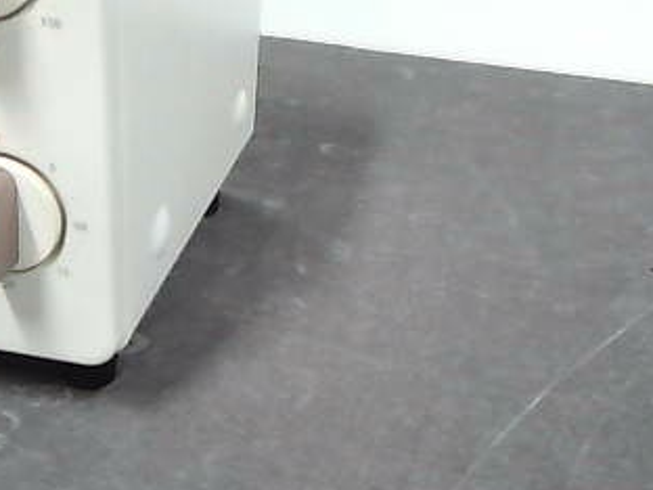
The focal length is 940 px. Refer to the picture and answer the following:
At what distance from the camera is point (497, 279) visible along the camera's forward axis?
16.90 inches

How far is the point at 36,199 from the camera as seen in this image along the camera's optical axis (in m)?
0.269

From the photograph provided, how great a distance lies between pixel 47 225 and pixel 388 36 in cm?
47.4

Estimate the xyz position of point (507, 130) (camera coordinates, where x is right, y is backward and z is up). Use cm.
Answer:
(11.1, -59.3, 6.9)

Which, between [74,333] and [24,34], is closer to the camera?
[24,34]

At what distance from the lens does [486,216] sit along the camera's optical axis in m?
0.486

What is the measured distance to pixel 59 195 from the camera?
0.885 ft

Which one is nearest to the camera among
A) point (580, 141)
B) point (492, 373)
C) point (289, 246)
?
point (492, 373)

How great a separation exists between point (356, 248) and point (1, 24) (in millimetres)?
227

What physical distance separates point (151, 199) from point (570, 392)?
0.567ft

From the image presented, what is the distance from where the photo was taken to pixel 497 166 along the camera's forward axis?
545 millimetres

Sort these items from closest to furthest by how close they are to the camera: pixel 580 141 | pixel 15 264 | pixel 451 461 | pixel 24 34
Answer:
pixel 24 34 < pixel 15 264 < pixel 451 461 < pixel 580 141

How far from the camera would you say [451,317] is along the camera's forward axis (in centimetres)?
39.8

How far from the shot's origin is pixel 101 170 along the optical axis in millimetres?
265

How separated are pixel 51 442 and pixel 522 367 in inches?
7.11

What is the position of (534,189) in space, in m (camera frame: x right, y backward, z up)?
(0.112, -0.520, 0.030)

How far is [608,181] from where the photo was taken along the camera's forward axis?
541mm

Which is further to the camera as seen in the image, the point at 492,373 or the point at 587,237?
the point at 587,237

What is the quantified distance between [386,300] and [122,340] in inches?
5.47

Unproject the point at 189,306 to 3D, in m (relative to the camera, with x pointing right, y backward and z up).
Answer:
(-0.056, -0.385, -0.025)

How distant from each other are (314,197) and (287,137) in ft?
0.261

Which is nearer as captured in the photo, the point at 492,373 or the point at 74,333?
the point at 74,333

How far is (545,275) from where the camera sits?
17.23 inches
